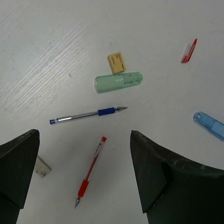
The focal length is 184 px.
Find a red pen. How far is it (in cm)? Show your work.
Position in the image: (90, 172)
Edge pixels: (75, 207), (104, 137)
Size in pixels = √((104 - 75)² + (207 - 137)²) = 76 px
Actual size ≈ 13.8 cm
Distance = focal length × actual size / size in pixels = 184 × 13.8 / 76 = 33.4 cm
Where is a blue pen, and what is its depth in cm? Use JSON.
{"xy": [87, 114], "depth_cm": 31.9}
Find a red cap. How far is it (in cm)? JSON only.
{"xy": [188, 51], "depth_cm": 33.8}
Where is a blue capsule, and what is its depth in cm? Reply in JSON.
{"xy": [213, 126], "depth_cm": 34.2}
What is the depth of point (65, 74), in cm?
31.3
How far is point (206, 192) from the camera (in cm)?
5.1
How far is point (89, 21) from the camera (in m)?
0.31
